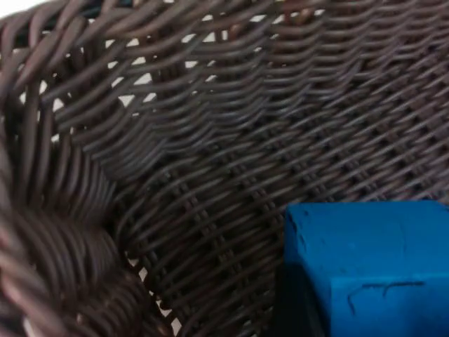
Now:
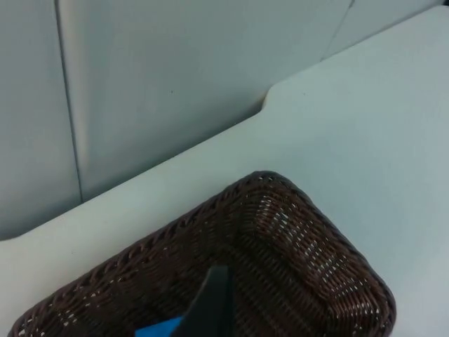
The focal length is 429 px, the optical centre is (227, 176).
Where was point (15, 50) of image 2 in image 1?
out of view
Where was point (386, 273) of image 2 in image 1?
out of view
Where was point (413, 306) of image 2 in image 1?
out of view
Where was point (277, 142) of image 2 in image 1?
out of view
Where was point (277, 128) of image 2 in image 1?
out of view
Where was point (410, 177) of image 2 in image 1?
out of view
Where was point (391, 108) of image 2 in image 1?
out of view
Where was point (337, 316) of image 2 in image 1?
out of view
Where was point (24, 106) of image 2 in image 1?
out of view
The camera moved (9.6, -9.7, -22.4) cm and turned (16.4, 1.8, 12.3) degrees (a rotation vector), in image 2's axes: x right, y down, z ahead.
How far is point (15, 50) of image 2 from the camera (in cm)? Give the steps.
Match in image 1: out of view, so can't triangulate
Depth: about 29.0 cm
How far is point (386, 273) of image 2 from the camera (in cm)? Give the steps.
Match in image 1: out of view, so can't triangulate
Depth: about 48.9 cm
